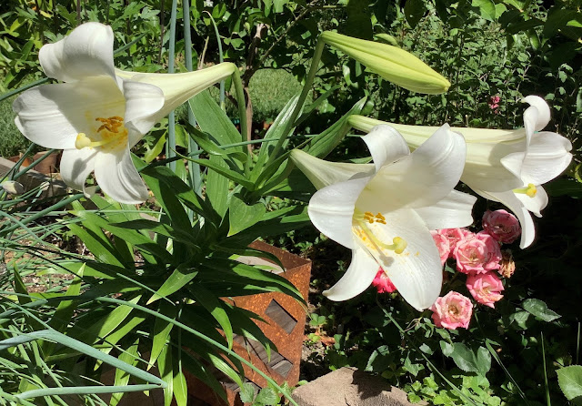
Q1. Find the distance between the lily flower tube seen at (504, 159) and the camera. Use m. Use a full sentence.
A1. The distance from the camera to the lily flower tube seen at (504, 159) is 0.586 m.

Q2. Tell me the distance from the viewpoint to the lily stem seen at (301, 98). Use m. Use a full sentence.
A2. The distance from the camera to the lily stem seen at (301, 98) is 0.634 m.

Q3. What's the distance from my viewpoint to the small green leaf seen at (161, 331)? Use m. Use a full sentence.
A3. The small green leaf seen at (161, 331) appears at a camera distance of 0.731 m.

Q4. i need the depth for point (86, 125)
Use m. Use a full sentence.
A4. Seen from the camera, point (86, 125) lies at a depth of 0.630 m.

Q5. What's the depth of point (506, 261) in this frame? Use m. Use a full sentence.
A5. The photo places point (506, 261) at a depth of 0.963 m.

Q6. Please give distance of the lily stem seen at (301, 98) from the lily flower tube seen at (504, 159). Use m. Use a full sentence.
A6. Between the lily stem seen at (301, 98) and the lily flower tube seen at (504, 159), the distance is 0.156 m.

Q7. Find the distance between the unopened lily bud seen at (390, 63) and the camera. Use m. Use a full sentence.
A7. From the viewpoint of this photo, the unopened lily bud seen at (390, 63) is 0.598 m away.

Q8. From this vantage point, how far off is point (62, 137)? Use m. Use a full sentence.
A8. The distance from the camera to point (62, 137) is 0.615 m.

